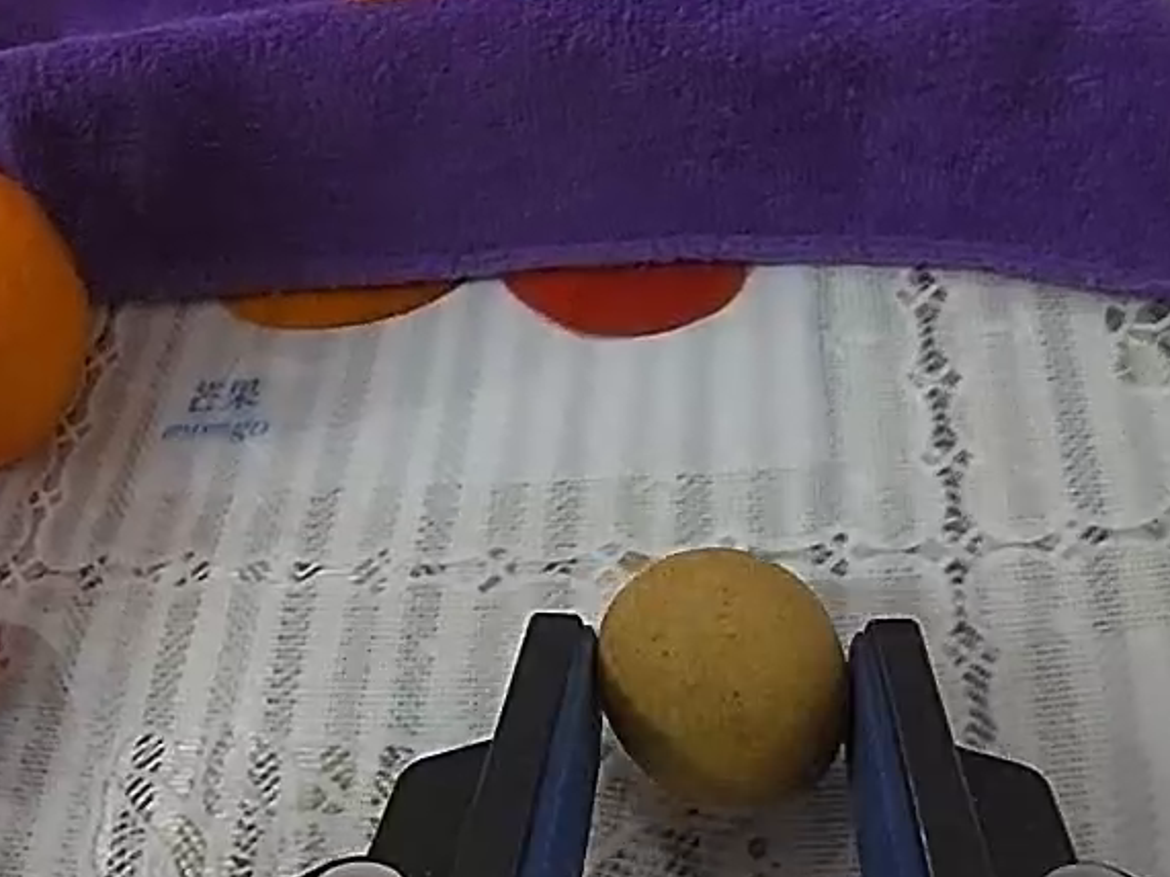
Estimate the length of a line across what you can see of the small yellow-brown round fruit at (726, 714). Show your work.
Physical span ~ 2.5 cm
Edges: (712, 547), (734, 810)
Span in pixels = sqrt((734 - 712)**2 + (810 - 547)**2) = 264 px
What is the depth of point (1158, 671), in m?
0.128
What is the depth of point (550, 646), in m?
0.110
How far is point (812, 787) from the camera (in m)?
0.122
